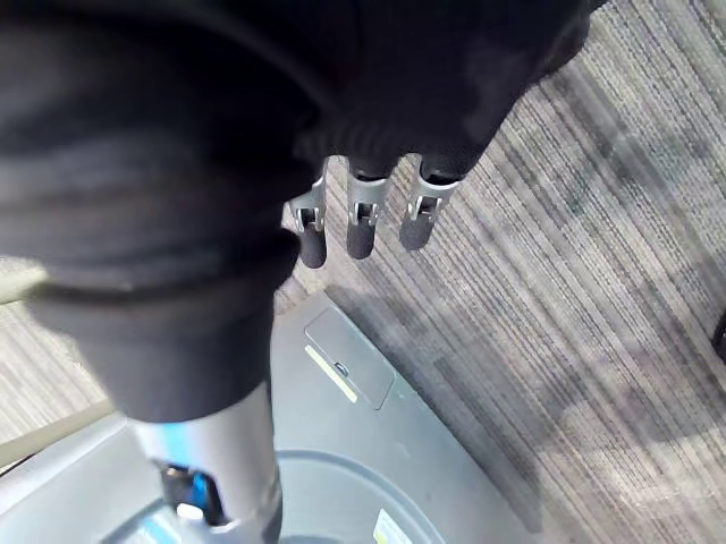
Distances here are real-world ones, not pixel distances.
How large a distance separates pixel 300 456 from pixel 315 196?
1.064 ft

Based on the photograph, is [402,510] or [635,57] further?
[402,510]

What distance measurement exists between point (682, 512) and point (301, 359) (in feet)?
2.00

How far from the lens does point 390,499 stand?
422mm

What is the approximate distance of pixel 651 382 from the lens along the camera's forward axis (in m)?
0.45

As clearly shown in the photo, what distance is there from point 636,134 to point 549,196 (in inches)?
3.93

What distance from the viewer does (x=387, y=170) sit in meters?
0.14

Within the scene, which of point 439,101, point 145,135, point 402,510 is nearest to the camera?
point 145,135

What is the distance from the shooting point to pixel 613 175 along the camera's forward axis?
387 millimetres

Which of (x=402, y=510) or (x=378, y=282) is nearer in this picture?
(x=402, y=510)

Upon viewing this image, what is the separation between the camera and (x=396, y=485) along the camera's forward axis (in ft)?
1.45

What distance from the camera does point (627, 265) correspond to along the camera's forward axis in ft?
1.35

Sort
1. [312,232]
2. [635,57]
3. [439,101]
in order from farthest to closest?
[635,57], [312,232], [439,101]

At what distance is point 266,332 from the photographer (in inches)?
2.49

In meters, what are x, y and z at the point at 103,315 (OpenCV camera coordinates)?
(-0.034, 0.004, 0.046)

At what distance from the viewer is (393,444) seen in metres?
0.48

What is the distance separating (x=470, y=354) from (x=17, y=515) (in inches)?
20.19

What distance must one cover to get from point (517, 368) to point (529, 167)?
0.932 feet

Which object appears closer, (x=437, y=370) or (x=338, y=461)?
(x=338, y=461)

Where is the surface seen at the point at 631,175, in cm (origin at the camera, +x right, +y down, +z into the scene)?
(30.8, -12.5, 37.9)

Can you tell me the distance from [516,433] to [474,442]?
0.07 m

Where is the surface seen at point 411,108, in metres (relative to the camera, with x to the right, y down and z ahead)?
(0.011, -0.035, 0.066)

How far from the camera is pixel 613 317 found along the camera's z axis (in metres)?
0.44
